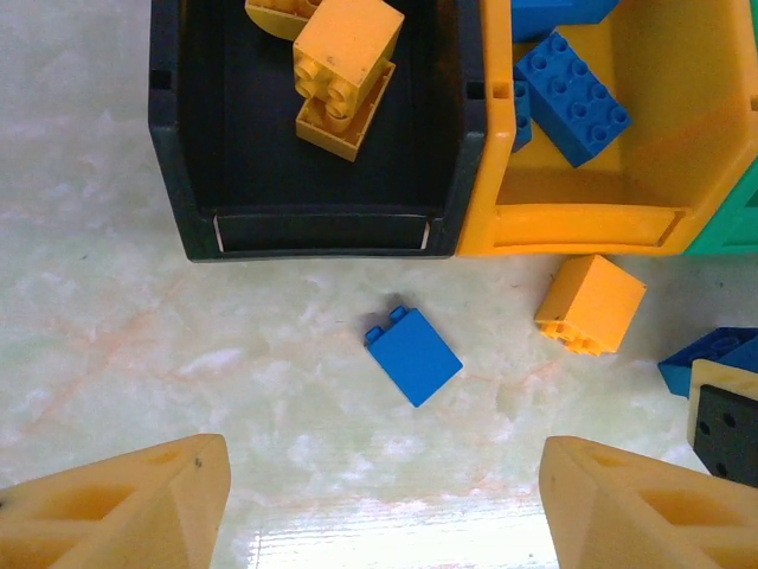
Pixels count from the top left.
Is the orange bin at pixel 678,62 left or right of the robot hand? right
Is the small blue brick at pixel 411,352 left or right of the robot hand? right
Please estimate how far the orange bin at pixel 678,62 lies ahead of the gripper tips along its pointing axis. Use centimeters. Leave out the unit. 18.2
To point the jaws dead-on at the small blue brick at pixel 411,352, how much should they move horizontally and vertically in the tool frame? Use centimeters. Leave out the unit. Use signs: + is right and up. (1.3, -6.8)
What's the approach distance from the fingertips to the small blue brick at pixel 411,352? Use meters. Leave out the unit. 0.114
